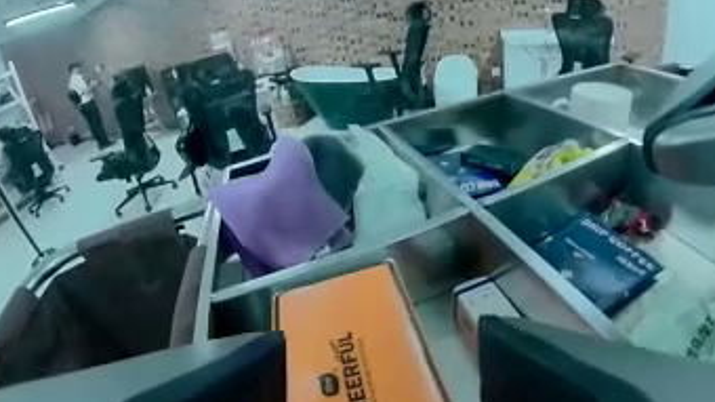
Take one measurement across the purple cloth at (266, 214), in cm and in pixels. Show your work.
Real size ~ 9.3 cm
Endpoints: (232, 236), (318, 183)
Size in pixels = sqrt((318 - 232)**2 + (236 - 183)**2) = 101 px
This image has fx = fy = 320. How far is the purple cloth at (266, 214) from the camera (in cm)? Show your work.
Distance = focal length * real size / size in pixels = 320 * 9.3 / 101 = 29.5 cm
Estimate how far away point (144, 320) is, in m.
0.375
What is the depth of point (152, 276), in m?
0.363
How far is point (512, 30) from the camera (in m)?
3.080
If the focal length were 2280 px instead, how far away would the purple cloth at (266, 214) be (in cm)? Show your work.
Distance = focal length * real size / size in pixels = 2280 * 9.3 / 101 = 209.9 cm
